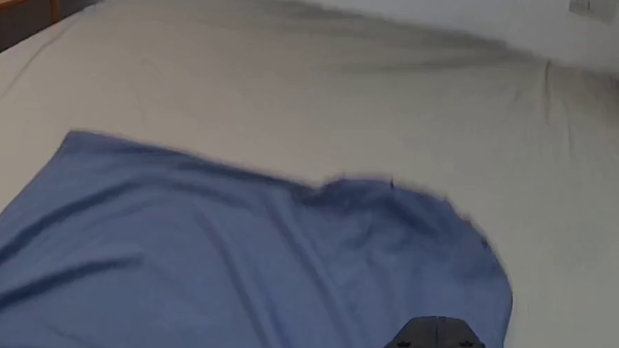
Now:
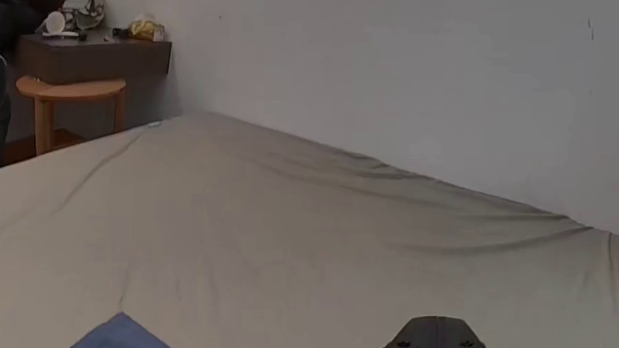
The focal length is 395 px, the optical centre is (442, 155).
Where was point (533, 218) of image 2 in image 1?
[469, 45]
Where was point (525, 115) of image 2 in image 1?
out of view
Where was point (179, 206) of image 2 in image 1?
[116, 65]
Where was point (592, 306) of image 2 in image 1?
[523, 115]
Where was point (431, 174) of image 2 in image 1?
[365, 11]
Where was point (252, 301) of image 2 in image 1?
[182, 123]
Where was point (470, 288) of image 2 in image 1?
[397, 97]
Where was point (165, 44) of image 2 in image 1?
out of view
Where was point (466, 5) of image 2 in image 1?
out of view
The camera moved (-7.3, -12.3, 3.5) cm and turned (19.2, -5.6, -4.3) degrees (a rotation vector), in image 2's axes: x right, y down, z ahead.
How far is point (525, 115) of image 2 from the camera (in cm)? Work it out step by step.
Same point in image 1: out of view, so can't triangulate
Depth by eye ≈ 129.9 cm
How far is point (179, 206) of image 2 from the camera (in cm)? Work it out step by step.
Same point in image 1: (116, 65)
Lens distortion: too large to triangulate
Depth by eye ≈ 75.1 cm
